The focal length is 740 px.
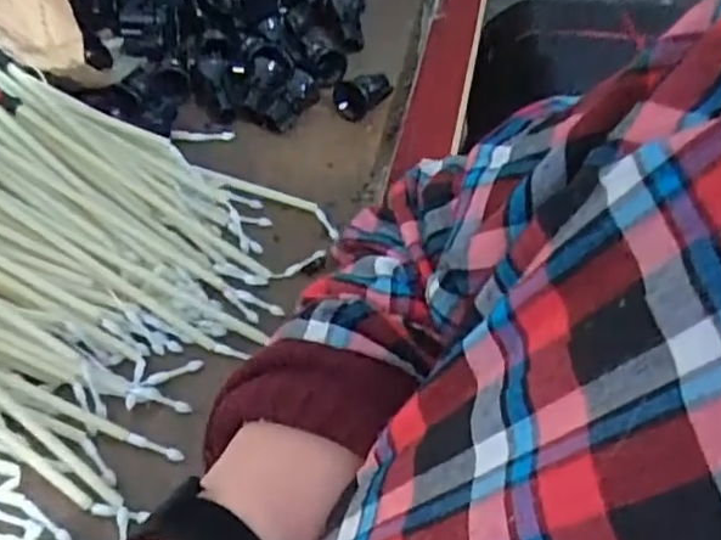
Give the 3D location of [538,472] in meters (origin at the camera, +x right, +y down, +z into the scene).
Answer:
(0.042, 0.048, 0.172)

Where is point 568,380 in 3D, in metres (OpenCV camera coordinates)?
(0.052, 0.028, 0.185)

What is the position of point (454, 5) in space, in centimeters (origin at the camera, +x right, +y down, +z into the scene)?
(8.1, -22.9, 66.6)

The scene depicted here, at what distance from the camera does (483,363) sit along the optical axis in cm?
21.8

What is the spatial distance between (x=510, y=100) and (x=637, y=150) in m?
0.89

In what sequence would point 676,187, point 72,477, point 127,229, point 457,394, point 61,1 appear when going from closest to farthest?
point 676,187
point 457,394
point 72,477
point 127,229
point 61,1

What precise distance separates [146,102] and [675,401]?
1.492ft

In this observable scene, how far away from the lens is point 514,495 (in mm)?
172

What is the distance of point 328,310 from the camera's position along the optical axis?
298mm

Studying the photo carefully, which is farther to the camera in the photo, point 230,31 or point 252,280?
point 230,31

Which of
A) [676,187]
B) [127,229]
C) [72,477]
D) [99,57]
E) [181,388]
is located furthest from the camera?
[99,57]

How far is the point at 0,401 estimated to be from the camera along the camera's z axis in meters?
0.36

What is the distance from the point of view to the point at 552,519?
0.533 ft

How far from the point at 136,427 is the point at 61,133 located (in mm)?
193

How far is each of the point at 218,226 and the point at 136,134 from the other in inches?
3.15

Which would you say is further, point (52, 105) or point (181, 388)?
point (52, 105)

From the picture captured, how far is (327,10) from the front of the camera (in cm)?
64.3

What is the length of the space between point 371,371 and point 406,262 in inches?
2.32

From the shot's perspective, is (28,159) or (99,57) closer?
(28,159)

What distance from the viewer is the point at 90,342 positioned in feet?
1.31

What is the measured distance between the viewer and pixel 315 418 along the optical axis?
0.864 feet

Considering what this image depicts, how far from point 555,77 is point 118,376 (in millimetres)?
874

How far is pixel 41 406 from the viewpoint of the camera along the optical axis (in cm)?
37.0
